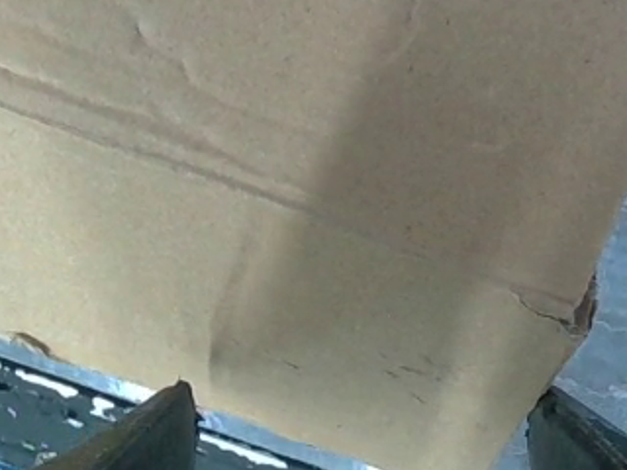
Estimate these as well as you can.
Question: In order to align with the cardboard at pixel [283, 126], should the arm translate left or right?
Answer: Left

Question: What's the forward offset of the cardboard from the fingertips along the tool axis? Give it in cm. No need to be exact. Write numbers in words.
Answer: One centimetre

